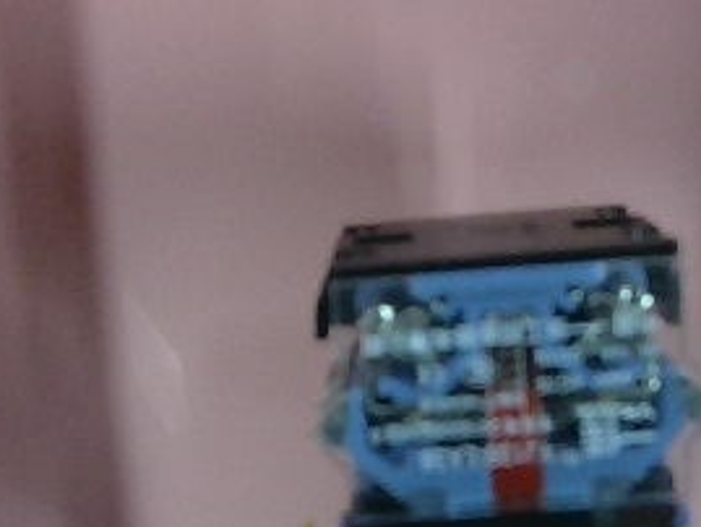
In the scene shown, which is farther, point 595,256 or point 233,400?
point 233,400

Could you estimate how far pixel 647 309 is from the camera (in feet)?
0.365

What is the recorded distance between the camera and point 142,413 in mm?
165

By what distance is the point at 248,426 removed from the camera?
0.544ft

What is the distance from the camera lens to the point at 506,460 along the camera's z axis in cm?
11.0

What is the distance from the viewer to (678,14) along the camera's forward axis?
15.2 cm

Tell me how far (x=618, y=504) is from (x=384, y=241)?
3.5cm

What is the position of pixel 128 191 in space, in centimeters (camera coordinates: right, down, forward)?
(-2.8, -0.9, 15.8)

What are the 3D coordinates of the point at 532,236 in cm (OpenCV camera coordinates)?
(1.8, -0.3, 12.1)

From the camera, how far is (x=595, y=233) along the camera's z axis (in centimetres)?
11.9

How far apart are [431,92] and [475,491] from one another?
61 mm

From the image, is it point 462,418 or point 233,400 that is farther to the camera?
point 233,400

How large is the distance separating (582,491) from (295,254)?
6.2 centimetres

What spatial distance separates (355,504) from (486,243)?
28mm

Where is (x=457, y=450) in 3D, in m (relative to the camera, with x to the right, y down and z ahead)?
(0.010, 0.017, 0.110)

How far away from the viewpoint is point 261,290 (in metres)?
0.161

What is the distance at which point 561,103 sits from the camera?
15.5 centimetres

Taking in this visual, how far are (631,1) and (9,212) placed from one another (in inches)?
3.30

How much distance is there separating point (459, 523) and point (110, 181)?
2.77 inches

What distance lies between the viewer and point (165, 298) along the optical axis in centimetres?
16.1

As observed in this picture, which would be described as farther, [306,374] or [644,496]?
[306,374]
